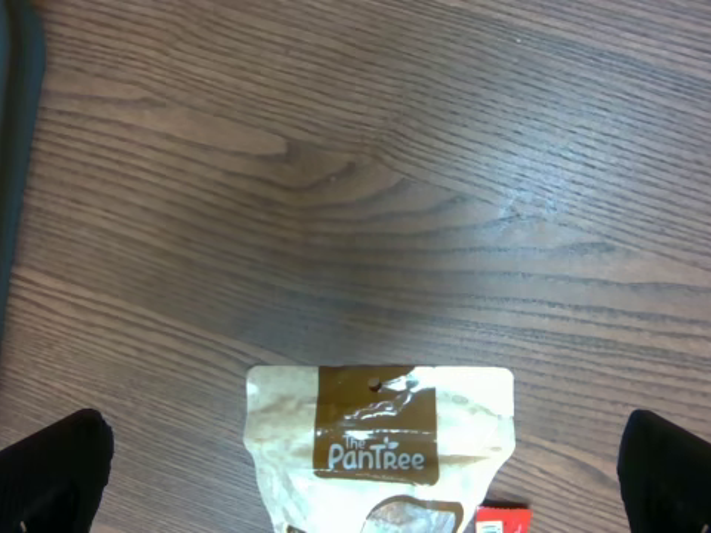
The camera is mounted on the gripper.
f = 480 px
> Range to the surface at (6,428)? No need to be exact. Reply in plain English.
In this image, the depth of the surface at (6,428) is roughly 32 cm.
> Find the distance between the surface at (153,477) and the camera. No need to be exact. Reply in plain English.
The surface at (153,477) lies at roughly 32 cm from the camera.
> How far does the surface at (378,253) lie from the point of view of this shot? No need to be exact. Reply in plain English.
The surface at (378,253) has a depth from the camera of 27 cm.
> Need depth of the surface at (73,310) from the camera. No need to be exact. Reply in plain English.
The z-distance from the camera to the surface at (73,310) is 30 cm.
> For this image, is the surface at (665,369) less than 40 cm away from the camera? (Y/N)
Y.
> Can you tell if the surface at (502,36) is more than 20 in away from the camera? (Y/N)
N.
